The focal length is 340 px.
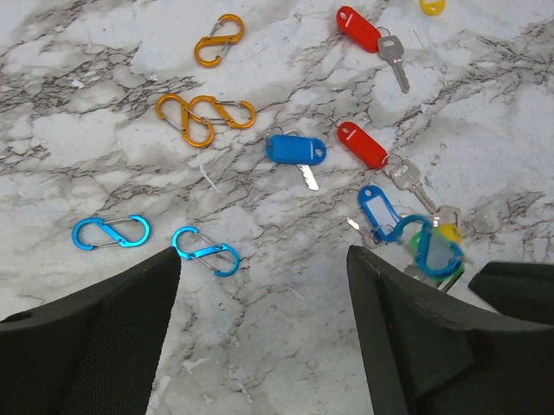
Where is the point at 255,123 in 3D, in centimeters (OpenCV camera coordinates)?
(-1.9, -7.0, 26.8)

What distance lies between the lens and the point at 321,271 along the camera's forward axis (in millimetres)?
258

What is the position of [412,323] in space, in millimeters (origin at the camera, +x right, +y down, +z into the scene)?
(31, 26, 79)

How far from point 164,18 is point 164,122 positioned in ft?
0.290

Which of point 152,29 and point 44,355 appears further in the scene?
point 152,29

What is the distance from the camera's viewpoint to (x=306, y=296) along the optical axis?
25.3cm

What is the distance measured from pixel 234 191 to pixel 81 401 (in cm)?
19.3

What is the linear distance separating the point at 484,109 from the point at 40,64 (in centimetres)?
36.5

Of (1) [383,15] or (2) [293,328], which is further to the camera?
(1) [383,15]

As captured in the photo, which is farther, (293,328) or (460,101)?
(460,101)

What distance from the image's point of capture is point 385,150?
0.276 m

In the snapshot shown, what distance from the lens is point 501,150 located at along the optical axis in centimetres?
29.6

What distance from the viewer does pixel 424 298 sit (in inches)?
3.39

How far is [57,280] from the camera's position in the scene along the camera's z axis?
231 mm

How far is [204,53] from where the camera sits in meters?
0.270

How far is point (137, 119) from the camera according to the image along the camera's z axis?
255 millimetres

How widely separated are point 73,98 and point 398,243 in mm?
273
